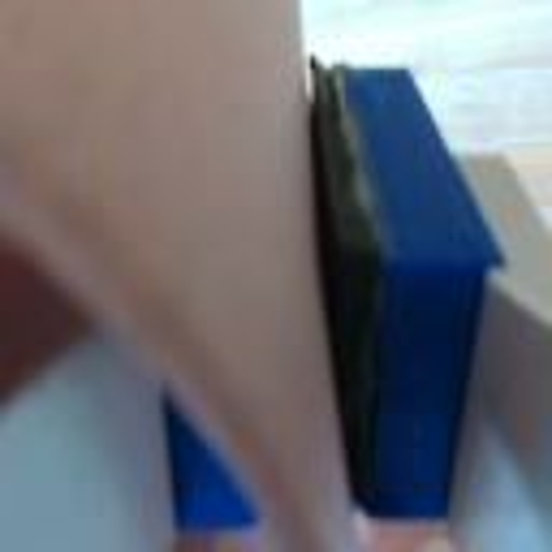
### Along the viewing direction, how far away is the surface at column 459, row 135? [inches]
That's 12.9 in.

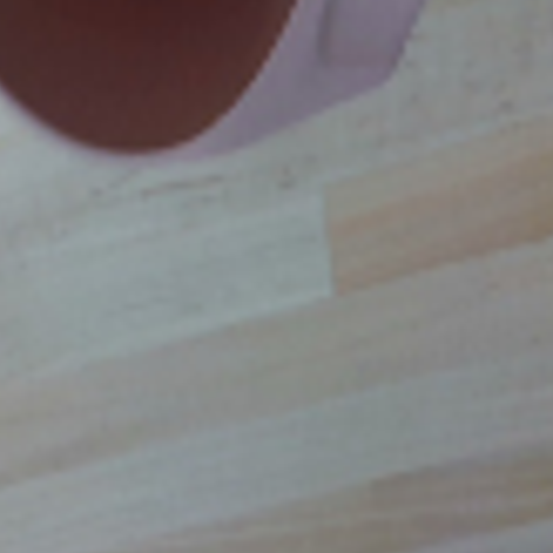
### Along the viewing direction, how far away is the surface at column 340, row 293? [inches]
That's 11.9 in.

